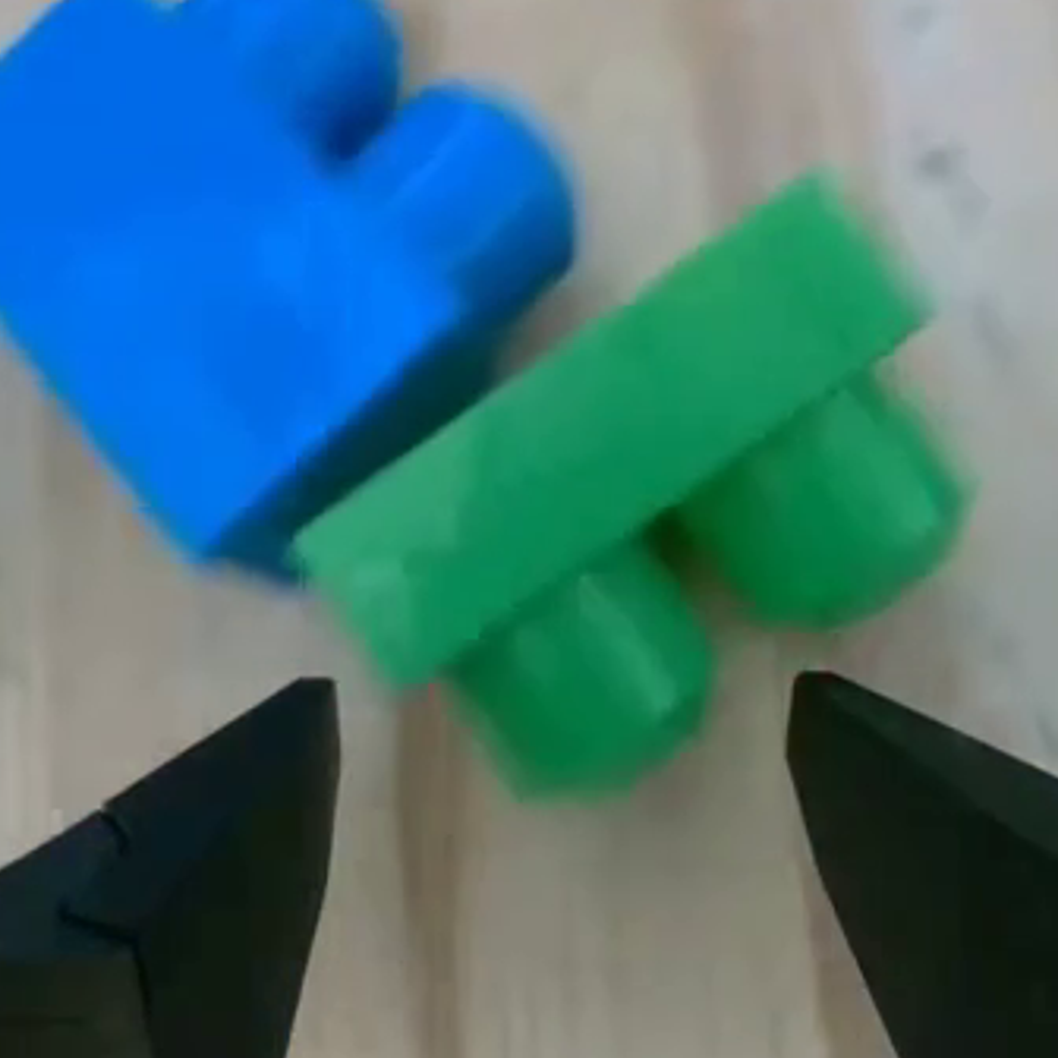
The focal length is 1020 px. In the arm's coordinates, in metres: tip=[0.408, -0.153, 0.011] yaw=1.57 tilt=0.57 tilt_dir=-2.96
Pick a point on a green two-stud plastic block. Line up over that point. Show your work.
Green two-stud plastic block: at (659, 505)
Going straight down, the gripper lands at: (555, 708)
Gap right in the image ≈ 0.011 m
Gap up in the image ≈ 0.020 m
Image right, in the arm's axes = (cos(yaw), sin(yaw)) = (cos(1.57), sin(1.57)) = (0.001, 1.000)
Image up, in the arm's axes = (-sin(yaw), cos(yaw)) = (-1.000, 0.001)
Move = gap right × image right + gap up × image up = 0.011 × (0.001, 1.000) + 0.020 × (-1.000, 0.001) = (-0.020, 0.011) m
Goal = tip + move = (0.408, -0.153) + (-0.020, 0.011) = (0.388, -0.142) m
Distance to move = √((-0.020)² + 0.011²) = 0.023 m
Lined up before the move (within 0.02 m)? 0.023 ≥ 0.02, so no
